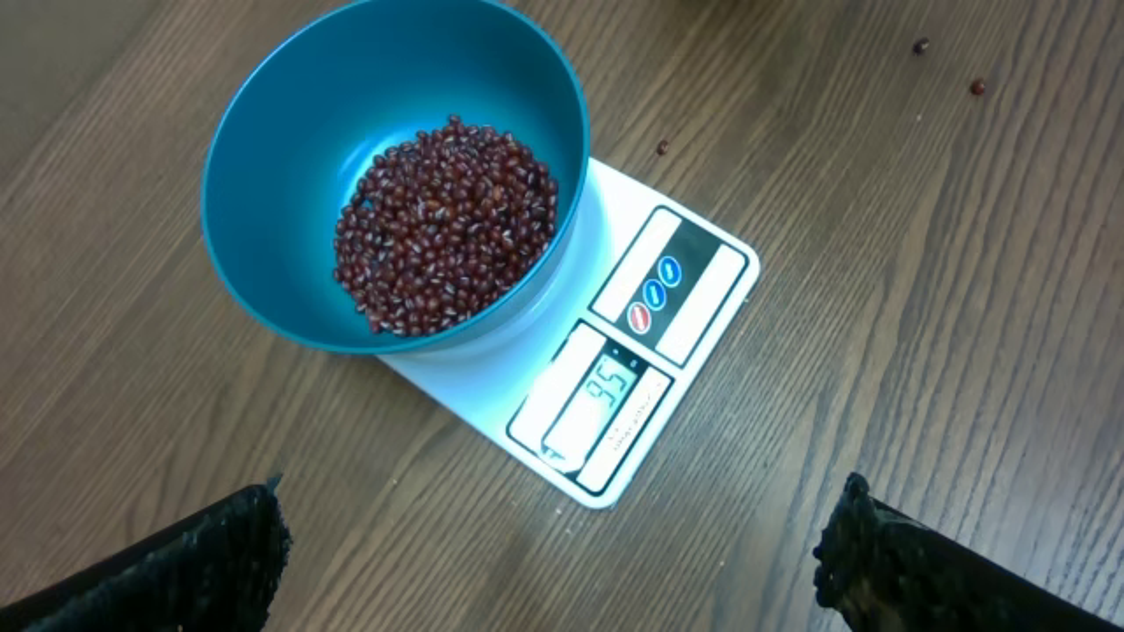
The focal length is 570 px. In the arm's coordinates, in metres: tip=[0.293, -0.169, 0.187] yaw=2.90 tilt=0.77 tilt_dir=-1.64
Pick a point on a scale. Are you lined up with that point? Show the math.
Scale: pixel (705, 334)
Spot straight below the gripper: (626, 505)
Gap right in the image ≈ 0.041 m
Gap up in the image ≈ 0.080 m
Image right, in the arm's axes = (cos(yaw), sin(yaw)) = (cos(2.90), sin(2.90)) = (-0.971, 0.239)
Image up, in the arm's axes = (-sin(yaw), cos(yaw)) = (-0.239, -0.971)
Move = gap right × image right + gap up × image up = 0.041 × (-0.971, 0.239) + 0.080 × (-0.239, -0.971) = (-0.059, -0.068) m
Target = tip + move = (0.293, -0.169) + (-0.059, -0.068) = (0.234, -0.237) m
Distance to move = √((-0.059)² + (-0.068)²) = 0.090 m
Lined up (within 0.02 m)? 0.090 ≥ 0.02, so no
